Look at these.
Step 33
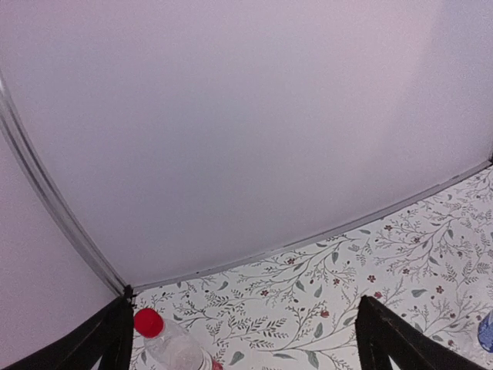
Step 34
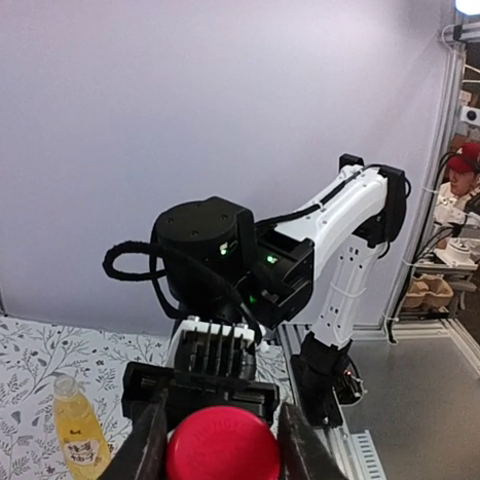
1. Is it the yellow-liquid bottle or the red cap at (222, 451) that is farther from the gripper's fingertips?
yellow-liquid bottle
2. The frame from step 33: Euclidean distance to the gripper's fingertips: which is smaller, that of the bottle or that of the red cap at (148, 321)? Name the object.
red cap
